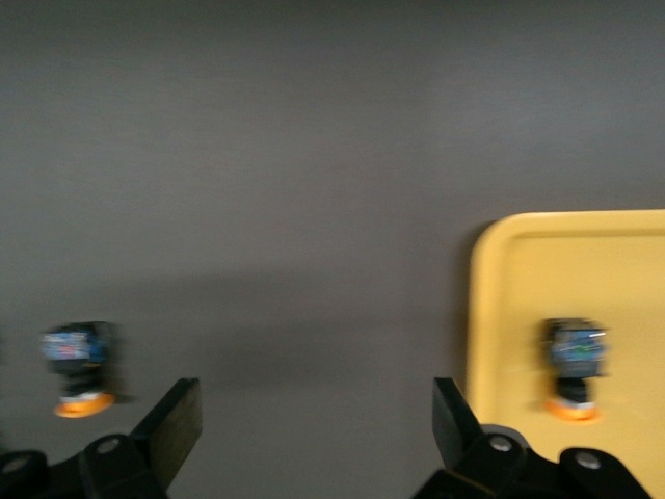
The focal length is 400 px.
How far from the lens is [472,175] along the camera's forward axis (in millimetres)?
321

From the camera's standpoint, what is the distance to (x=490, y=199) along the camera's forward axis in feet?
1.060

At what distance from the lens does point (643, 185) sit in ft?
1.027

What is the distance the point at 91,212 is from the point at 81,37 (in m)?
0.143

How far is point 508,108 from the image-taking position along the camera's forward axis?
31.1 cm

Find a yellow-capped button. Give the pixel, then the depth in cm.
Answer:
[575, 366], 31.1 cm

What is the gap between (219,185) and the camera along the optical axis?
0.339 meters

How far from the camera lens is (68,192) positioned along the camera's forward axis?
350mm

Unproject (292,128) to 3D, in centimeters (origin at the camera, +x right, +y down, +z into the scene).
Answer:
(-3.5, -9.9, 32.6)

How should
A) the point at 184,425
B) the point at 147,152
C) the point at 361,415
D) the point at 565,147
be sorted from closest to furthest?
the point at 184,425 → the point at 565,147 → the point at 147,152 → the point at 361,415

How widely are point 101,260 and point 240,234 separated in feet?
0.433

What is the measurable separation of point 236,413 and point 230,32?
331 millimetres

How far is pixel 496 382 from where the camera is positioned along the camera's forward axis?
34.7 centimetres

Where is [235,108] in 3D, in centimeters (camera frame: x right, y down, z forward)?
(-8.2, -11.6, 32.6)

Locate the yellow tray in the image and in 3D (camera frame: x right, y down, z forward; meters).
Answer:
(623, 260), at (0.233, 0.008, 0.322)

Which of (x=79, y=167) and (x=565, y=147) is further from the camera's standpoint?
(x=79, y=167)

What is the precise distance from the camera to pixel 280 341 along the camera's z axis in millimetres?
360

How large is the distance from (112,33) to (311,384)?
0.340 meters

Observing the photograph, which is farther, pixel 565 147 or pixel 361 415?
pixel 361 415
